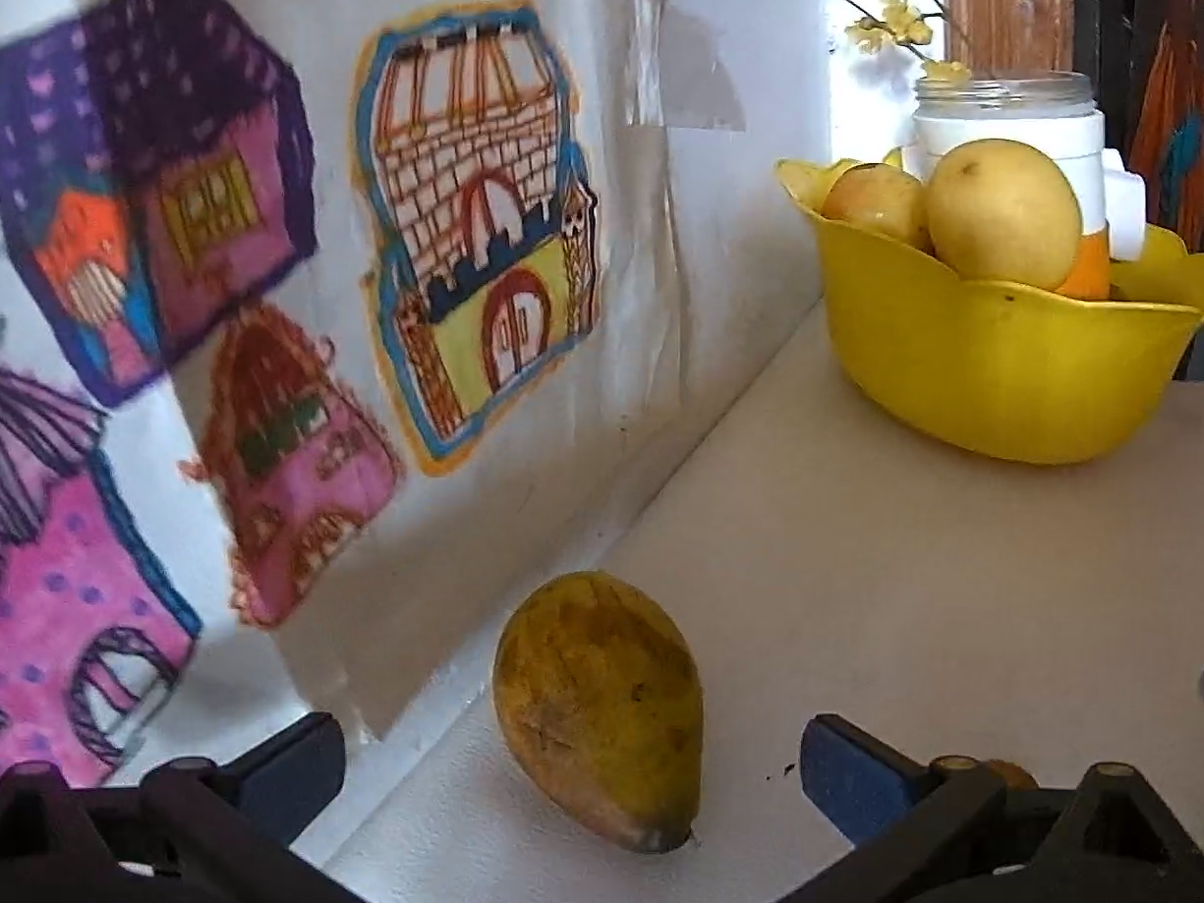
Q1. I'm about to grab the yellow-green fruit seen at (595, 671). How wide is it?
A) 49 mm B) 27 mm
A1. A)

Q2. Find which of the large yellow fruit seen at (1004, 214) and the yellow bowl lies farther from the camera.
A) the yellow bowl B) the large yellow fruit
A2. A)

